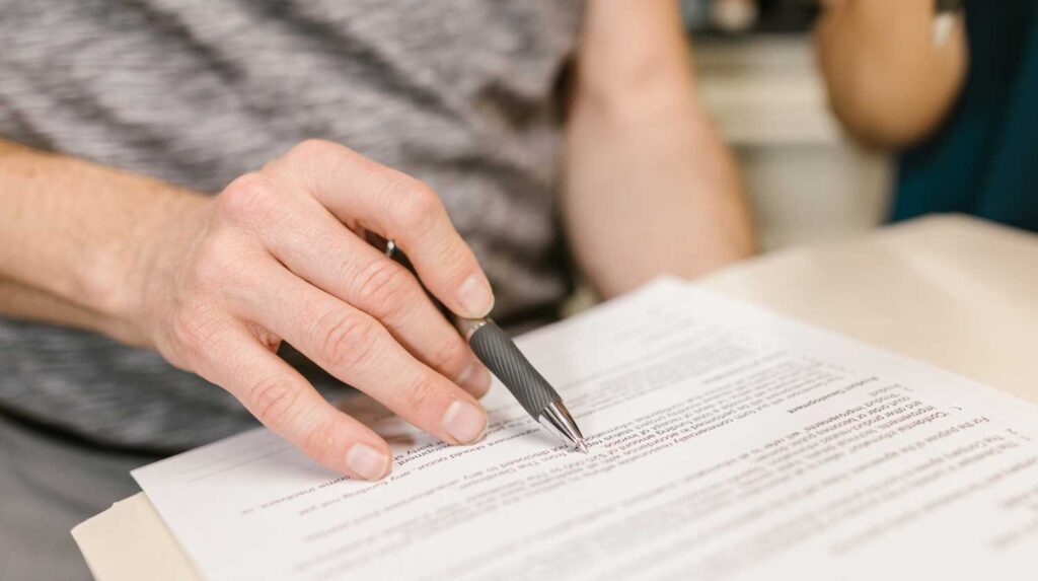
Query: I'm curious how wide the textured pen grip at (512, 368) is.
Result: 1.2 cm.
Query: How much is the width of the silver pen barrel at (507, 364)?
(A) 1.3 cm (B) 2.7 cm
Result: (A) 1.3 cm
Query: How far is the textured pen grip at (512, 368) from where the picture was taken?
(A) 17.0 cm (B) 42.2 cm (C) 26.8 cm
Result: (B) 42.2 cm
